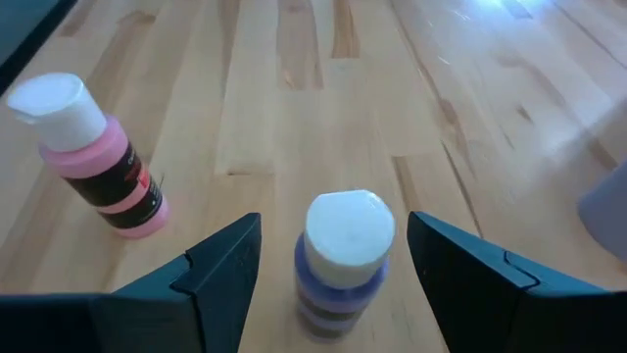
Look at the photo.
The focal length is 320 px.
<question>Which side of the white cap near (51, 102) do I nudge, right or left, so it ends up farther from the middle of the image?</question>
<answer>right</answer>
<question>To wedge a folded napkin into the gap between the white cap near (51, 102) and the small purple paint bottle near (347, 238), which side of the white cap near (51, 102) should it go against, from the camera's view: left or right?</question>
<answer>right</answer>
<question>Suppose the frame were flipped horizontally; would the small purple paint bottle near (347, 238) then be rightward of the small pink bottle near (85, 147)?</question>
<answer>no</answer>
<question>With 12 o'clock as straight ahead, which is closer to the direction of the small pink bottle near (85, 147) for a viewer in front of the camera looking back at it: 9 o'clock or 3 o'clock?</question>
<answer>3 o'clock</answer>
